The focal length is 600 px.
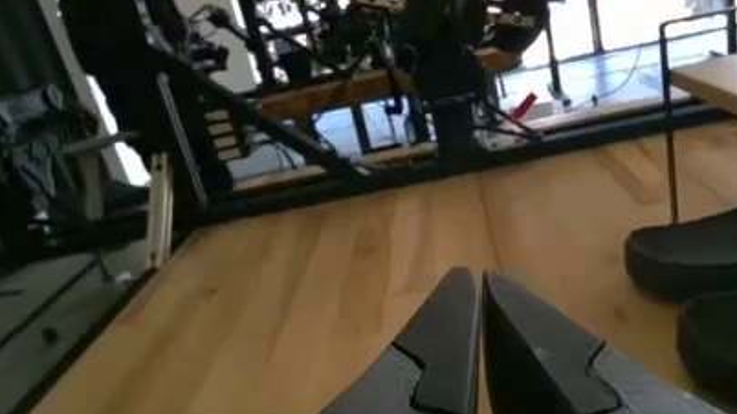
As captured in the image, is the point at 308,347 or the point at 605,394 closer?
the point at 605,394

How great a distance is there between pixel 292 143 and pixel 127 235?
0.863 ft

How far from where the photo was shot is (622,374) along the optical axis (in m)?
0.065

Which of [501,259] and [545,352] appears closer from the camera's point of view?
[545,352]

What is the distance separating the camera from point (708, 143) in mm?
641

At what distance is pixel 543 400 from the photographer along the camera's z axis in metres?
0.069

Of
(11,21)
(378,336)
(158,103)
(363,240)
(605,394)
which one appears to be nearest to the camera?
(605,394)

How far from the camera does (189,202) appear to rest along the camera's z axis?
0.799 m

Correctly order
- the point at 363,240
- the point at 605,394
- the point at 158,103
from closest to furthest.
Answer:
the point at 605,394 < the point at 363,240 < the point at 158,103

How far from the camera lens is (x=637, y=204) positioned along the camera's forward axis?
540mm

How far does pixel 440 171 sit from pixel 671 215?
311 millimetres

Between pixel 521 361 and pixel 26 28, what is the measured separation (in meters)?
3.825

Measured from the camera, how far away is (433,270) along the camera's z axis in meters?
0.523

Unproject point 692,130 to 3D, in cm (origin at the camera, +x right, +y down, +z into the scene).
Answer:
(39.8, -9.4, 69.2)

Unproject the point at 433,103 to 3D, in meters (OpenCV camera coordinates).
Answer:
(0.079, -0.124, 0.710)

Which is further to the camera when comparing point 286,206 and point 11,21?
point 11,21

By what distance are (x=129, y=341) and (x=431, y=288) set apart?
0.269 metres

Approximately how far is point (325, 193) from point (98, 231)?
1.052 ft

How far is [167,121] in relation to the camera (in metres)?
0.764

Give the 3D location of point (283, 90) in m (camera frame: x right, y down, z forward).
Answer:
(-0.262, -0.366, 1.904)

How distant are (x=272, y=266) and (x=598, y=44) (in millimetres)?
4241

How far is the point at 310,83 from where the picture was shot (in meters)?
1.885

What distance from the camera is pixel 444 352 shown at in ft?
0.232
